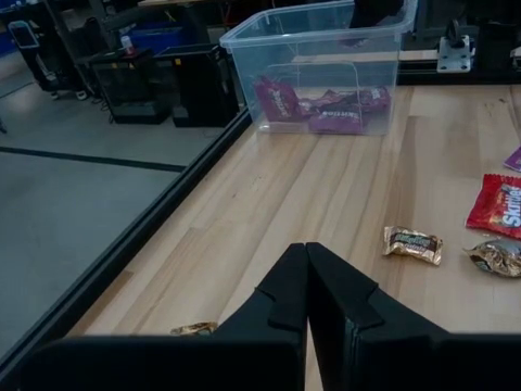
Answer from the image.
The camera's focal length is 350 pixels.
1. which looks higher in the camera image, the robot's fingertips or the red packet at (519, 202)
In the camera image, the red packet at (519, 202) appears higher than the robot's fingertips.
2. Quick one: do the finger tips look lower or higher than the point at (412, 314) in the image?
The finger tips are higher in the image.
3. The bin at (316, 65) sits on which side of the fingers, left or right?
I'm going with right.
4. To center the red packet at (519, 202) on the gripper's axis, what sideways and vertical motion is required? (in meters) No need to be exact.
Move the gripper 0.23 m right and 0.06 m down.
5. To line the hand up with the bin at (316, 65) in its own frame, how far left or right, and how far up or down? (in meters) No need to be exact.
Aligning the claw with the bin at (316, 65) in the tool frame takes 0.05 m right and 0.06 m up.
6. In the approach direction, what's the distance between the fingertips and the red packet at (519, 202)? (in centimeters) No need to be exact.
22 cm more.
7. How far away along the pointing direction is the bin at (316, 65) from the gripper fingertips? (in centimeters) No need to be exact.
40 cm forward.
